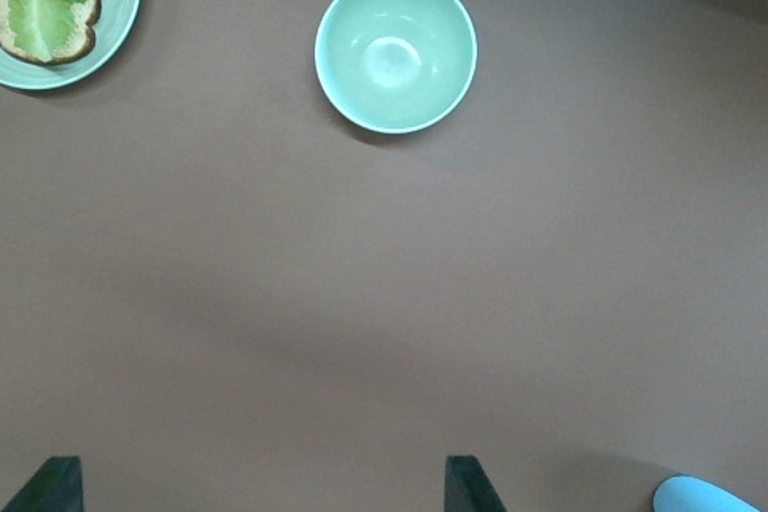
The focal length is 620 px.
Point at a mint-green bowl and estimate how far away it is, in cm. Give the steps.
Position in the image: (396, 53)
Opposite edges: (315, 52), (476, 52)
Size in the image = 476 − 315 = 161 px
Actual size ≈ 13.5 cm
Distance from the camera = focal length × actual size ÷ size in the image = 620 × 13.5 ÷ 161 = 52.0 cm
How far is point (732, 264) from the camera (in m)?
0.56
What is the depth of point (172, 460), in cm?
60.1
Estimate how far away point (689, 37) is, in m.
0.55
